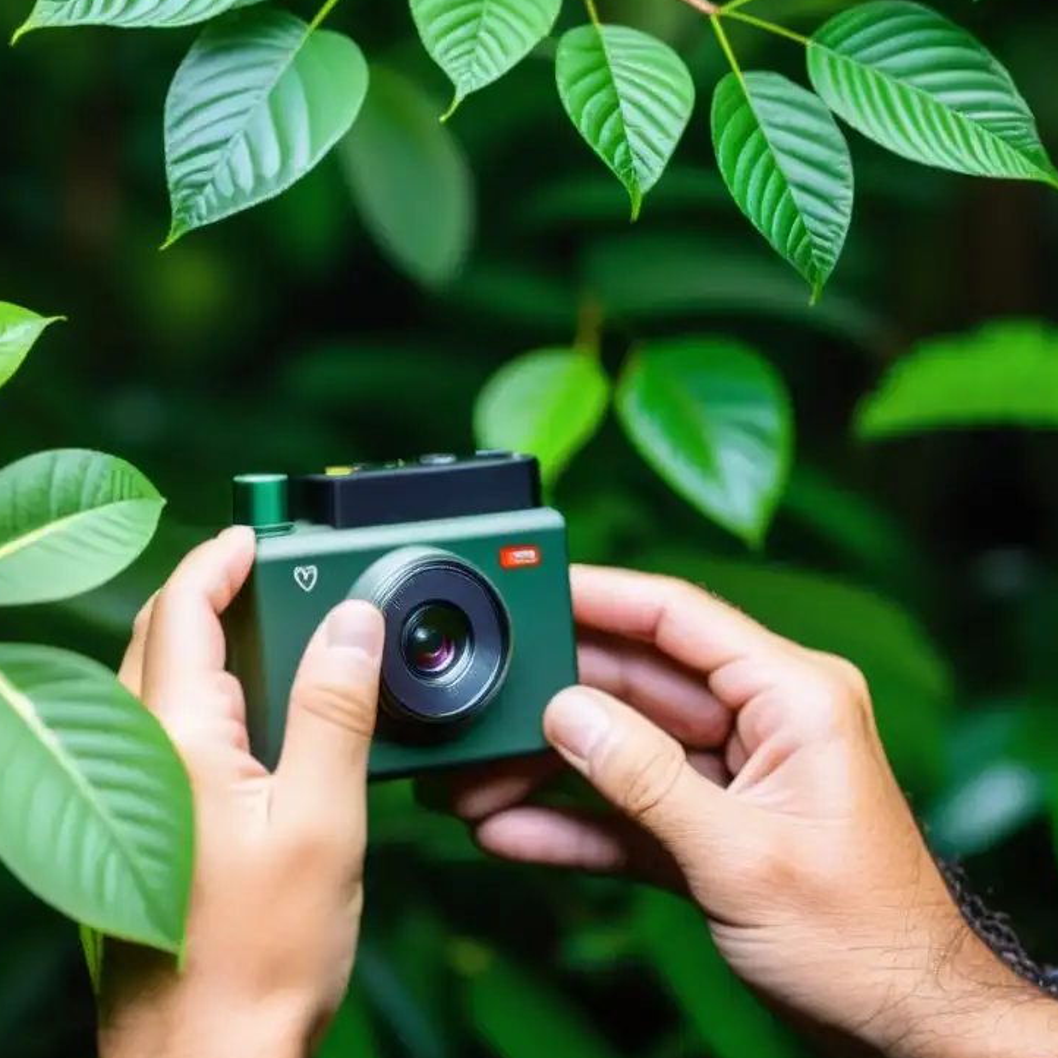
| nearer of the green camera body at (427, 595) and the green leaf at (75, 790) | the green leaf |
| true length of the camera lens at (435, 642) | 4.9 centimeters |
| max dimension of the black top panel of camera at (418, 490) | 6.5 centimeters |
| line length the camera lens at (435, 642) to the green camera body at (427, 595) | 3.0 centimeters |
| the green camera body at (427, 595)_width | 8.6 centimeters |
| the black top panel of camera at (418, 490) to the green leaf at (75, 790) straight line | 15.7 centimeters |
